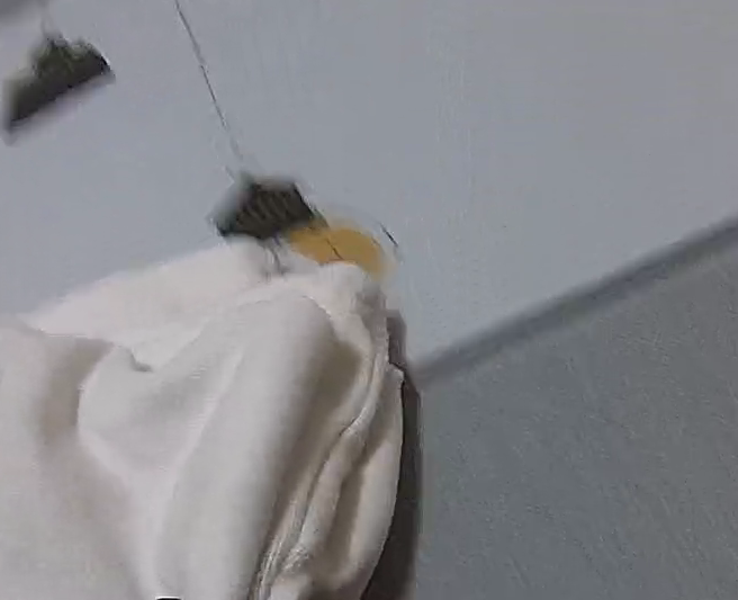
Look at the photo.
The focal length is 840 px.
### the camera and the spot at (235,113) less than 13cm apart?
no

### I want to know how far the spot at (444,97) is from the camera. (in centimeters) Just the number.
27.0

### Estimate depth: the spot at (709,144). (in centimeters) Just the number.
23.0

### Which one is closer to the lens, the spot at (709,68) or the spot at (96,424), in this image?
spot at (96,424)

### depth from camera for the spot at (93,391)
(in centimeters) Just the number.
17.9

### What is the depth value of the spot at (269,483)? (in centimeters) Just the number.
15.0

